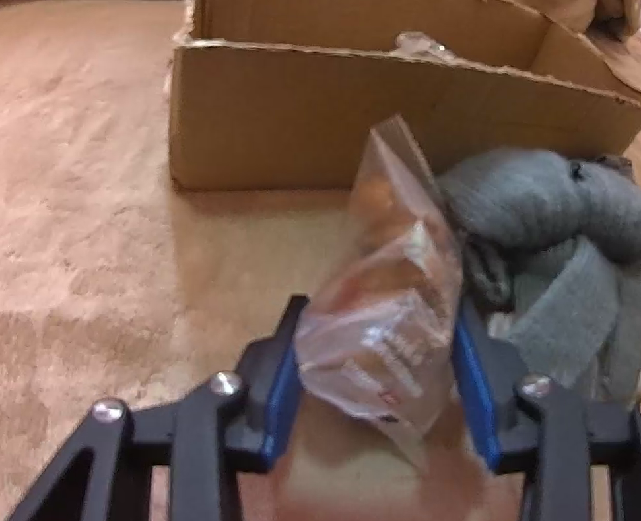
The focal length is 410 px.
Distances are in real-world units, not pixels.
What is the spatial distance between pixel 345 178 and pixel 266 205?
0.111 ft

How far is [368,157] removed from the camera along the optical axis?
4.62 inches

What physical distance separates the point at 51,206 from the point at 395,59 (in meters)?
0.14

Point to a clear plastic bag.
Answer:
[401, 245]

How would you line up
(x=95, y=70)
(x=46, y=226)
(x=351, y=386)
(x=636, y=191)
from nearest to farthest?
(x=351, y=386) < (x=636, y=191) < (x=46, y=226) < (x=95, y=70)

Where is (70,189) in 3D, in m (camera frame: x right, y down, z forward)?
(-0.108, -0.026, 0.147)

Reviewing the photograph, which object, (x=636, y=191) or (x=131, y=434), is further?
(x=636, y=191)

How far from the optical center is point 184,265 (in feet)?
0.46

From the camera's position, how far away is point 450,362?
10.4cm

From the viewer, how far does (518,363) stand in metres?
0.09

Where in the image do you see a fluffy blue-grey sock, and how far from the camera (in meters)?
(552, 205), 0.112 meters

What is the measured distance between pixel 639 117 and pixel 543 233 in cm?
11.8

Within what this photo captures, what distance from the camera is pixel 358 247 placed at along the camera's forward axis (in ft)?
0.36

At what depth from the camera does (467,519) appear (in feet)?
0.36

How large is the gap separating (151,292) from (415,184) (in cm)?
9.4

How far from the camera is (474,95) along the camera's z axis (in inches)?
5.04

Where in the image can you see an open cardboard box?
(381,113)

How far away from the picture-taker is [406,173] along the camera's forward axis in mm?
116

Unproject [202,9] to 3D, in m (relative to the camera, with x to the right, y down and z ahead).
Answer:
(-0.068, -0.129, 0.179)

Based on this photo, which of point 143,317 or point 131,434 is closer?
point 131,434
